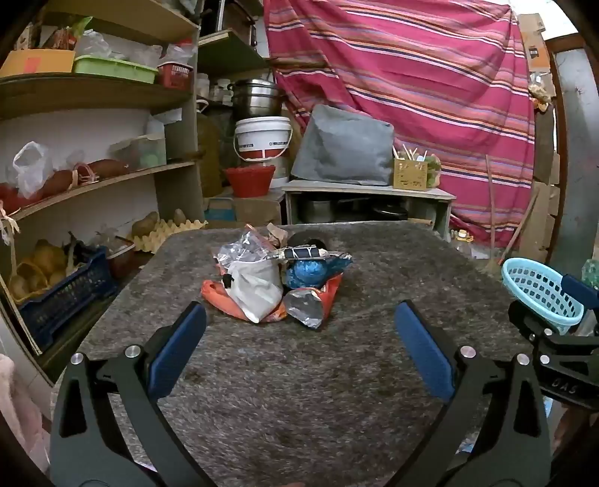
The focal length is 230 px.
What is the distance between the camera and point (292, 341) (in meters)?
0.263

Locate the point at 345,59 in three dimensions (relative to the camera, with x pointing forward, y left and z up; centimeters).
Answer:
(100.6, -26.2, 101.7)

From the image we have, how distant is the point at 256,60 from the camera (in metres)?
1.011

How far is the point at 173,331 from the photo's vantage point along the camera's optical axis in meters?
0.078

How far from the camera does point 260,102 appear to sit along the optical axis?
101.5 centimetres

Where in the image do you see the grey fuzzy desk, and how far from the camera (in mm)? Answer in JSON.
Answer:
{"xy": [337, 374], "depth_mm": 211}

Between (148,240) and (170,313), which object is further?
(148,240)

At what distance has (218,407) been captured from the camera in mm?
170

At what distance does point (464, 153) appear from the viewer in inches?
43.10

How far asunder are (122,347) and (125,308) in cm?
10.4

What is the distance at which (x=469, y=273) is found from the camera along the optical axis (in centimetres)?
36.0

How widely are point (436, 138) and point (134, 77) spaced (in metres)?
1.465

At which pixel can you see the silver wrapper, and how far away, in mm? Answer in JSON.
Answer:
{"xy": [305, 308], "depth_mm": 273}

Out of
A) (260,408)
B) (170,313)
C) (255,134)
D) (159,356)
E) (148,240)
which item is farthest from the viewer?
(255,134)

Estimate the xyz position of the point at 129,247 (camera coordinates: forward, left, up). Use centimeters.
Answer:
(56.1, 51.4, -2.7)

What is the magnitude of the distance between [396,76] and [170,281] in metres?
1.430

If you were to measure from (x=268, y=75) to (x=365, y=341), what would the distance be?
1.468 m

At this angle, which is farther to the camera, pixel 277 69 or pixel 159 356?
pixel 277 69

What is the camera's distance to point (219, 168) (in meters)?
1.101
